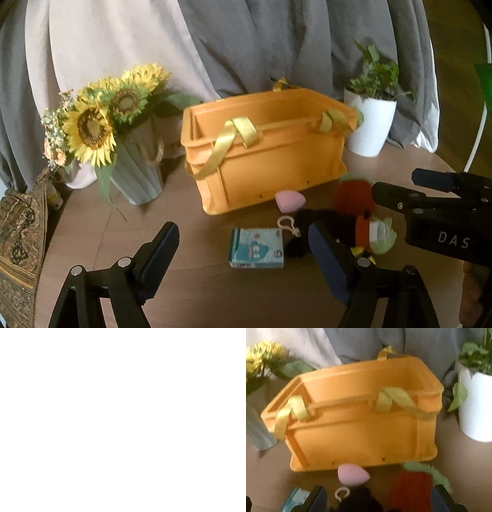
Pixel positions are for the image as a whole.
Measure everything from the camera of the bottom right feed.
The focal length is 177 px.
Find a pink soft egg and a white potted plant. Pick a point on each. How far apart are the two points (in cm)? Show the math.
Pink soft egg: at (351, 474), depth: about 28.3 cm
White potted plant: at (488, 403), depth: about 26.8 cm
Difference in the image plane: about 26.9 cm
Depth difference = 28.3 - 26.8 = 1.5 cm
Total distance = sqrt(difference in the image plane^2 + depth difference^2) = sqrt(26.9^2 + 1.5^2) = 26.9 cm
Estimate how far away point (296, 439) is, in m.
0.288
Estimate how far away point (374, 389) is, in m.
0.400
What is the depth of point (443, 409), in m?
0.440
